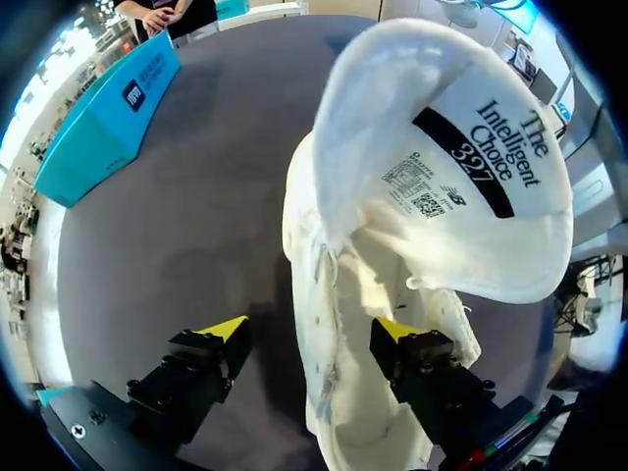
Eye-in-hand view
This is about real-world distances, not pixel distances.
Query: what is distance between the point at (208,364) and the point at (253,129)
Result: 24.9 cm.
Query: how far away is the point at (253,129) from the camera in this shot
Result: 22.4 cm.
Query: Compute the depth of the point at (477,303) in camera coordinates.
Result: 16.3 cm.
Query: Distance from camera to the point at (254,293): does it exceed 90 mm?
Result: Yes.
